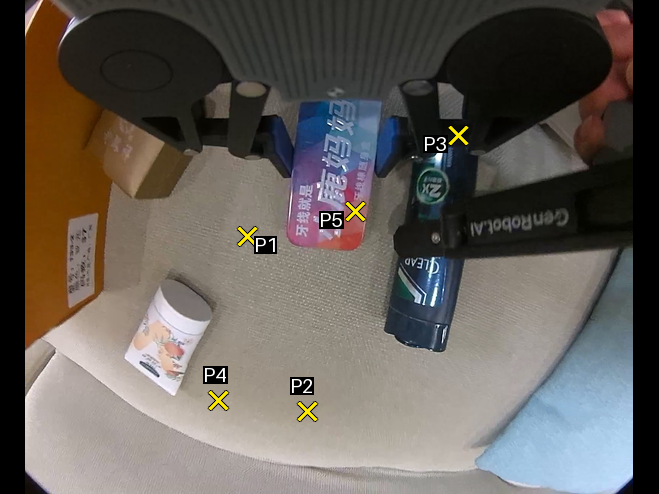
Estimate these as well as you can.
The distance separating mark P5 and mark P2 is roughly 16.2 cm.
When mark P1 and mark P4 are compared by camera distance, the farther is mark P4.
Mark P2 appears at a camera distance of 18.8 cm.
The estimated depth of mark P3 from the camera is 7.9 cm.
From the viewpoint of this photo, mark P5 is 12.5 cm away.
